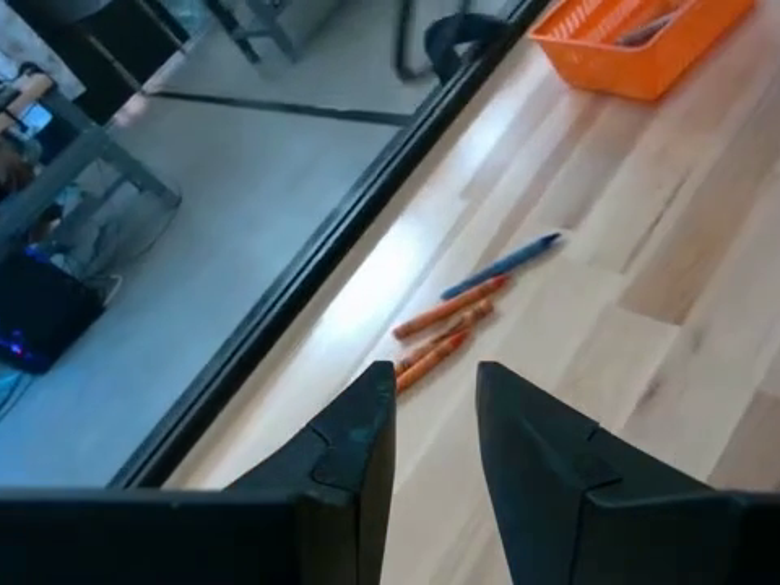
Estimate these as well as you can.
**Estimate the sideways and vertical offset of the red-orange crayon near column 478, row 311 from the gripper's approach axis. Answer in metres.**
Move the gripper 0.046 m to the right and 0.075 m down.

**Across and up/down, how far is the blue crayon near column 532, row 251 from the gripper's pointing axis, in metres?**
Aligning the claw with the blue crayon near column 532, row 251 in the tool frame takes 0.085 m to the right and 0.039 m down.

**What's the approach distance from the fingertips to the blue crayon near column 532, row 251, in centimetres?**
Roughly 25.6 cm ahead of the tips.

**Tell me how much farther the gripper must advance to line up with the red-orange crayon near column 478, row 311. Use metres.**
The red-orange crayon near column 478, row 311 is 0.234 m ahead.

